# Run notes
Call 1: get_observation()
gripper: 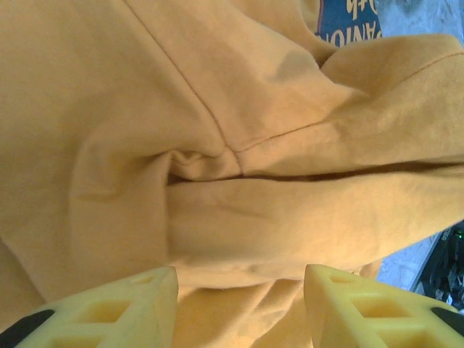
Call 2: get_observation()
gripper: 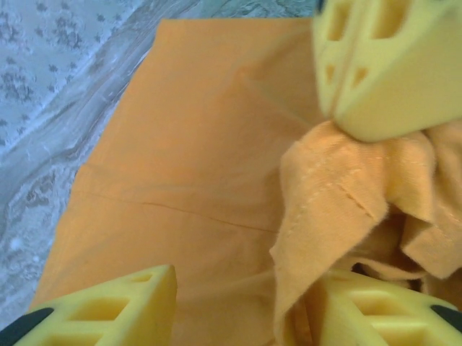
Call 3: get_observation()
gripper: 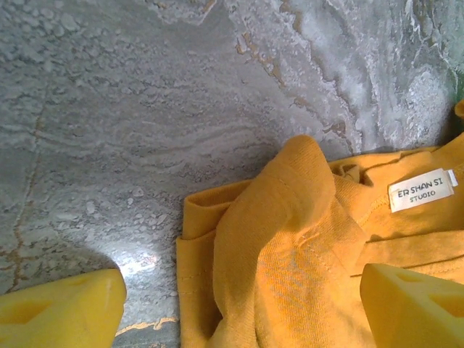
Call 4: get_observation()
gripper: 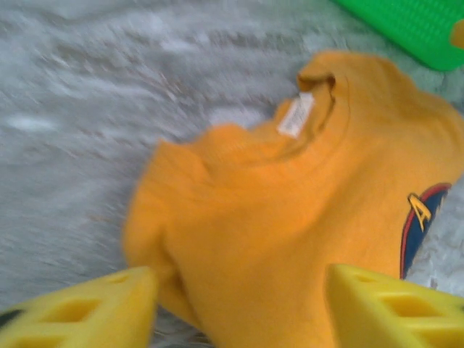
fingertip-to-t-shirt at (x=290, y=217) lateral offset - 32 mm right.
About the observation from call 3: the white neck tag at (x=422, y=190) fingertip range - 133 mm.
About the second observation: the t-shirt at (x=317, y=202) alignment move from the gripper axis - 19 mm right / 36 mm up.
